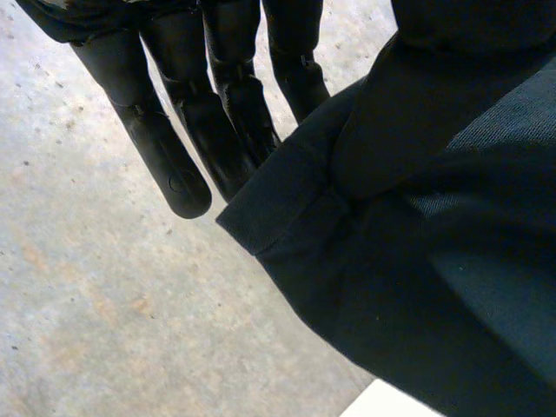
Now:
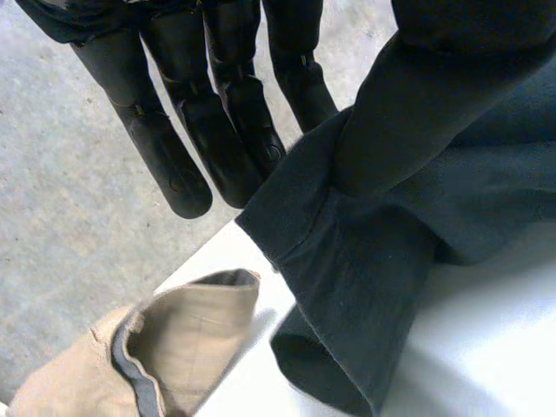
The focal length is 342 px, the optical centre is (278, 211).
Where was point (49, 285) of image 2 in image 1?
out of view
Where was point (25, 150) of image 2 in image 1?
[164, 350]
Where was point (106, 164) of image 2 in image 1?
[225, 362]
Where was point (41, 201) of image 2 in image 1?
[167, 399]
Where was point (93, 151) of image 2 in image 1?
[216, 350]
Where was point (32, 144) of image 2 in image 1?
[170, 345]
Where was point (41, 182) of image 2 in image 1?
[170, 380]
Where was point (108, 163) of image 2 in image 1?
[227, 361]
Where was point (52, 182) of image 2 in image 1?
[180, 379]
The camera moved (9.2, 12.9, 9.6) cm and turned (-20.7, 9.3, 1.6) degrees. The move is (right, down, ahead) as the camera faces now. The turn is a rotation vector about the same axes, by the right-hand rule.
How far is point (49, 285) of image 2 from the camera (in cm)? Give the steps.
Match in image 1: out of view, so can't triangulate
Estimated depth ≈ 56.9 cm
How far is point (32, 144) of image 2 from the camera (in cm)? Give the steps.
Match in image 1: (170, 345)
Lens distortion: small
With the camera's turn undone = (170, 345) rotated by (20.7, -9.3, -1.6) degrees = (118, 223)
Parallax in x = 118 − 32 = 86 px
Pixels from centre = 118 − 278 = -160 px
Depth = (focal length × move right − pixels from centre × move ahead) / parallax = (342 × 9.2 − (-160) × 9.6) / 86 = (3146.4 − (-1536)) / 86 = 4682.4 / 86 = 54.4 cm
